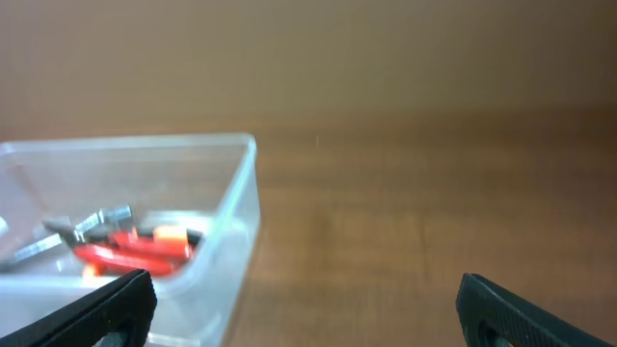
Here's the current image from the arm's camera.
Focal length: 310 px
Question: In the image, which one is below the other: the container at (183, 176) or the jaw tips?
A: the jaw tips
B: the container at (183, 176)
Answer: A

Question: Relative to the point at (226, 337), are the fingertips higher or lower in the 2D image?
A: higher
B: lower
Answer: A

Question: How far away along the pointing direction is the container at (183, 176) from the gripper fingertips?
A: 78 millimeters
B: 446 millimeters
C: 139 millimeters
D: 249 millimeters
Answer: D

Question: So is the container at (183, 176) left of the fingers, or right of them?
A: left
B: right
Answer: A

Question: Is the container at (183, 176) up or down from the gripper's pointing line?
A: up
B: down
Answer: B

